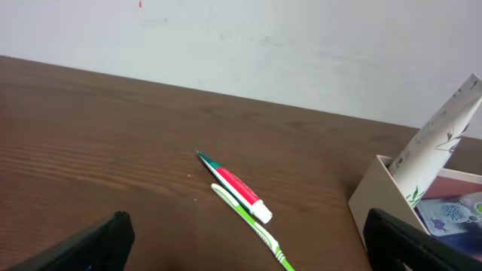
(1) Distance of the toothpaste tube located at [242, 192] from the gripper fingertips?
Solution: 8.8 inches
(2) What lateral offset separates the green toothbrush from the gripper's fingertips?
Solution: Right by 1.3 inches
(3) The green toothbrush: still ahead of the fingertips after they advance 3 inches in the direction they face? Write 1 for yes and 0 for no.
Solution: 1
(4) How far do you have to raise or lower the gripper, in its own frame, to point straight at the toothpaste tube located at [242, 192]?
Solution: Down by 5.2 inches
